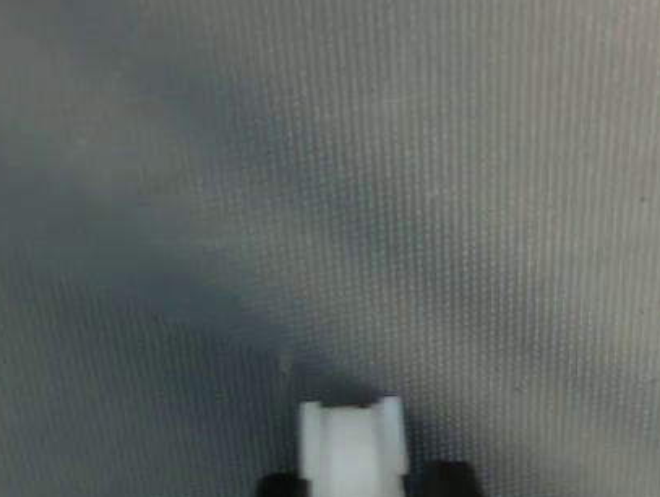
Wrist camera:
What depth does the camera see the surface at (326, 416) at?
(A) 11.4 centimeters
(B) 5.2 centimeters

A

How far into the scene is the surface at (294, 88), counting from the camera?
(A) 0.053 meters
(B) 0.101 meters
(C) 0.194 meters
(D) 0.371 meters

B

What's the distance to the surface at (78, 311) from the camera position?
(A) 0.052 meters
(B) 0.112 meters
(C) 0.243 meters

B

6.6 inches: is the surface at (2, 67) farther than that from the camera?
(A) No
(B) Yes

A

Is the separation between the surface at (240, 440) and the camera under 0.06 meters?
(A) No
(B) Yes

A

